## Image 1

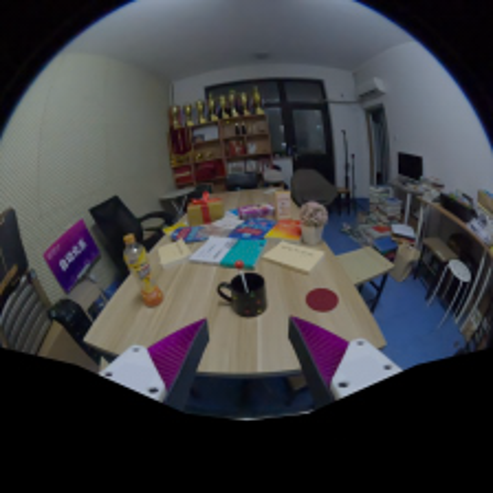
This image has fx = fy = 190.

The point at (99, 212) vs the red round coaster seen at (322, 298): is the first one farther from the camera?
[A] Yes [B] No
[A] Yes
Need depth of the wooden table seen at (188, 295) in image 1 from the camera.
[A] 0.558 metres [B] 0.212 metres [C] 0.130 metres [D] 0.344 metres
[A] 0.558 metres
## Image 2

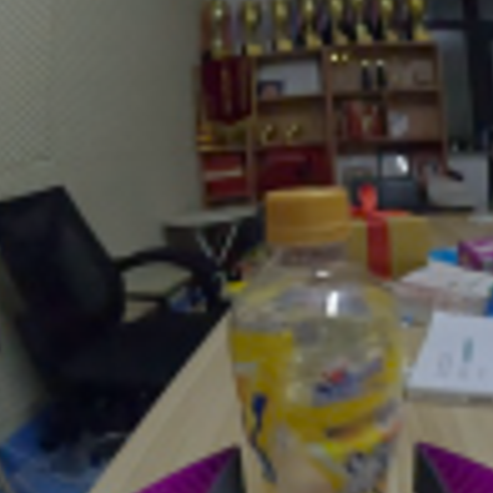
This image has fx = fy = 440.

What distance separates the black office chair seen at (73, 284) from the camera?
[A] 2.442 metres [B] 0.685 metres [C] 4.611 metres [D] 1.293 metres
[D] 1.293 metres
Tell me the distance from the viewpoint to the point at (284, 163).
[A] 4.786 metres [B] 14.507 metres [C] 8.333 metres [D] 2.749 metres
[D] 2.749 metres
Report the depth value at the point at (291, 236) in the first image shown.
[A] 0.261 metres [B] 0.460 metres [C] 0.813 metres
[C] 0.813 metres
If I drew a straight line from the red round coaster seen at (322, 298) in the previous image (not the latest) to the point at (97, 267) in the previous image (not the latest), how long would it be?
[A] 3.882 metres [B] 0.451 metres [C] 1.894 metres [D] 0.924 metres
[C] 1.894 metres
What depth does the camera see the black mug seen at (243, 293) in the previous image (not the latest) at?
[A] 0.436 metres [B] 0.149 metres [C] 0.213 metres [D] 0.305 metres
[A] 0.436 metres
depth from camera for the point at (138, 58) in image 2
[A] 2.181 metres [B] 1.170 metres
[A] 2.181 metres
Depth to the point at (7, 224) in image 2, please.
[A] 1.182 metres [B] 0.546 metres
[A] 1.182 metres
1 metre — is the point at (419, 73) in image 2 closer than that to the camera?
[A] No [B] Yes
[A] No
